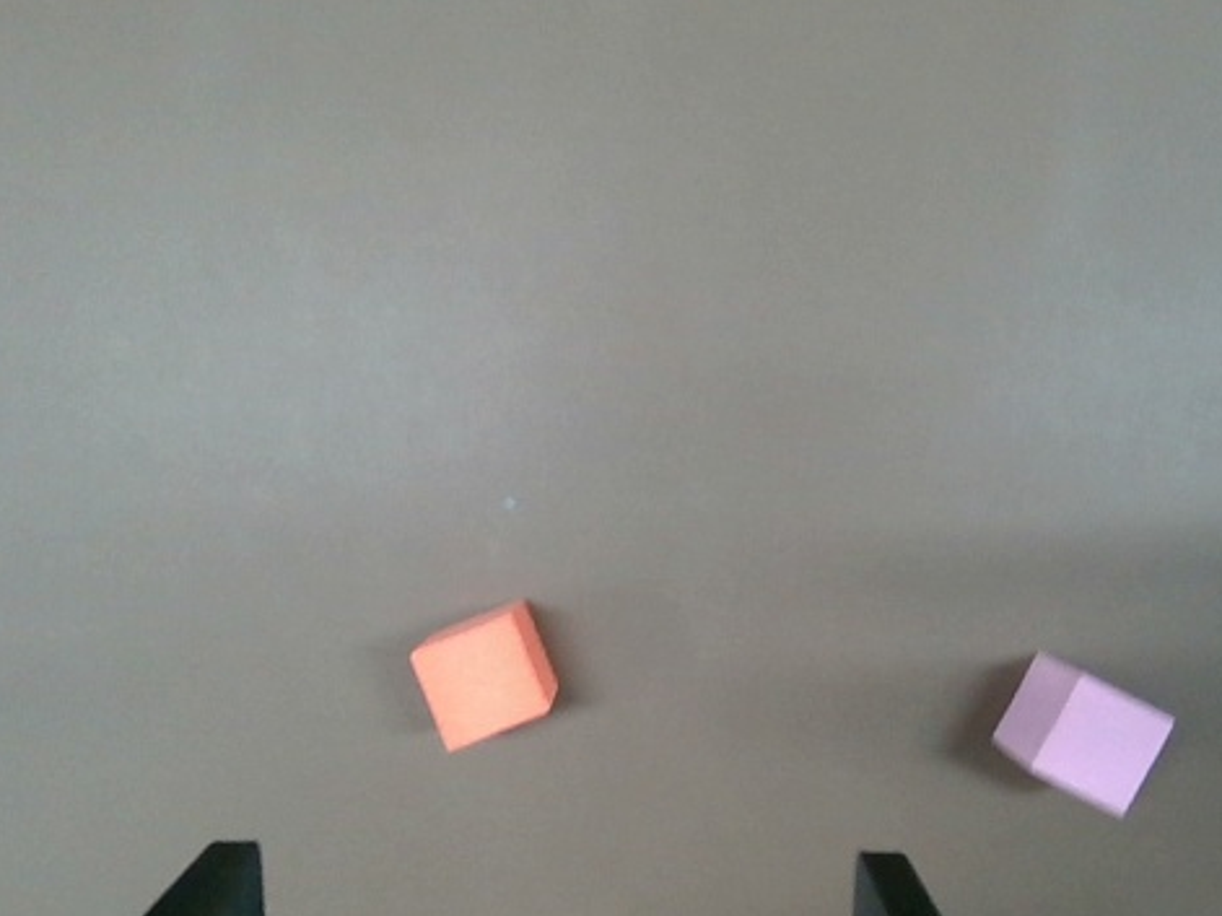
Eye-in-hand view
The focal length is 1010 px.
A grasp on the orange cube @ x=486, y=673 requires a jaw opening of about 0.071 m.
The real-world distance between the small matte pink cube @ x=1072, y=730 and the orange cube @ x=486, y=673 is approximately 0.328 m.
